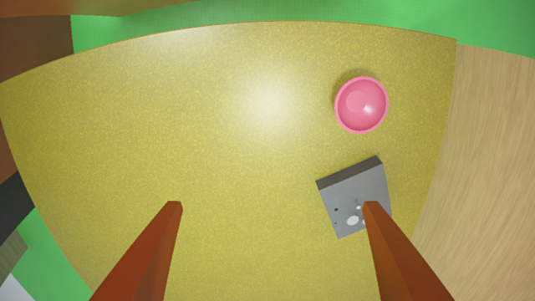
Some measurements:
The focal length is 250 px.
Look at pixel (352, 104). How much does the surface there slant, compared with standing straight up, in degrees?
90°

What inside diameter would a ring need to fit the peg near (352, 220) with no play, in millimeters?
24 millimetres

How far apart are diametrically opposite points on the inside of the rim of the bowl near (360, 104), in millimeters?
85 millimetres

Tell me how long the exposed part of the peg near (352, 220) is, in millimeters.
13 millimetres

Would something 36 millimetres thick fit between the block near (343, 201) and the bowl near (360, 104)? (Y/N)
Y

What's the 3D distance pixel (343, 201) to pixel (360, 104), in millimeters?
179 millimetres

